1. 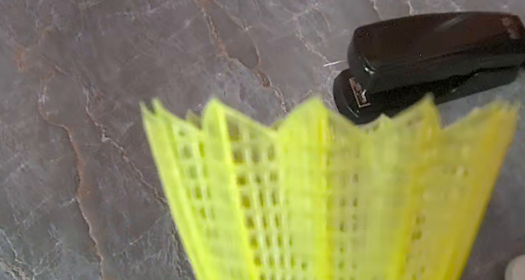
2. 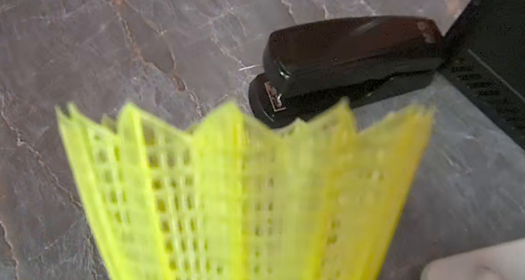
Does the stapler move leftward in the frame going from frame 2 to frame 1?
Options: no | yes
no
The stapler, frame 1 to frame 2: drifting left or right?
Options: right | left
left
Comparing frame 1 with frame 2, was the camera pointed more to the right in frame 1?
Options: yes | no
no
